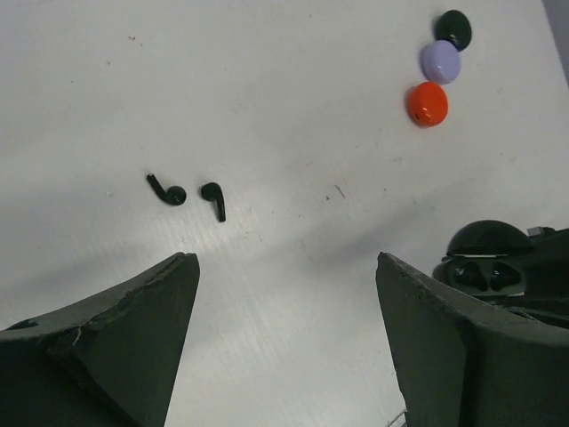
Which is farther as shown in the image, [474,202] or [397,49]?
[474,202]

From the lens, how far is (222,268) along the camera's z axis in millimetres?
282

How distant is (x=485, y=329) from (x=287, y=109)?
281 mm

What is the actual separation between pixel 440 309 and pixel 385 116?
323 millimetres

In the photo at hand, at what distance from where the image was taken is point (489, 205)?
1.438 ft

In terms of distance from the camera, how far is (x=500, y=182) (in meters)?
0.45

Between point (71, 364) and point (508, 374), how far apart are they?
3.09 inches

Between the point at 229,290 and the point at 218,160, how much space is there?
10.7 cm

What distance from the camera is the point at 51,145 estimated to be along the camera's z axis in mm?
236

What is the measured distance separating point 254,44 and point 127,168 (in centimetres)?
15.8

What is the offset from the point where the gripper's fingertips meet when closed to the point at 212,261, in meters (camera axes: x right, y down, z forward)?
(-0.058, 0.018, 0.130)

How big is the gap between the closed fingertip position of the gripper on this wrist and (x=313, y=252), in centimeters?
17.4

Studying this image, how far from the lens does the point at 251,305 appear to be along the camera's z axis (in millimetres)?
291

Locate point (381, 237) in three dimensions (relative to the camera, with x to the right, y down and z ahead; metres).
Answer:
(0.099, 0.021, 0.358)

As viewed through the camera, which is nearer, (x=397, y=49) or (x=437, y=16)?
(x=397, y=49)

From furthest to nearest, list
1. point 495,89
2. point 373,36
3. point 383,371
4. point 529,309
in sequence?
point 495,89 > point 373,36 > point 383,371 > point 529,309

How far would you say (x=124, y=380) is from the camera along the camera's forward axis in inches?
3.38

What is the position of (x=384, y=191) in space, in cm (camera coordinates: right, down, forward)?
(10.4, -2.6, 36.3)

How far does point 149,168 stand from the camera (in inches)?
10.37

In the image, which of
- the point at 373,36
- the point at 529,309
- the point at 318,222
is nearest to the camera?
the point at 529,309

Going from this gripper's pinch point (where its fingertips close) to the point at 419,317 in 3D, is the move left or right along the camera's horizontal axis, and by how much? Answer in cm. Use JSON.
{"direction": "right", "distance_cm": 3.8}

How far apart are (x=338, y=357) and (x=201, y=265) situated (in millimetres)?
156

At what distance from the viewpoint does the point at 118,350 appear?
3.27 inches

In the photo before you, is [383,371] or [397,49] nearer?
[383,371]

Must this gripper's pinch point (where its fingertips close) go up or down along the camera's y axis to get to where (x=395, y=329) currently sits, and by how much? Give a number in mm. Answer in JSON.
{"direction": "down", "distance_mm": 21}

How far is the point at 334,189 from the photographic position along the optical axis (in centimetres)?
33.6

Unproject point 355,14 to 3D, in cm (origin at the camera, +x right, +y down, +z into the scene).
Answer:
(7.4, -21.3, 36.3)
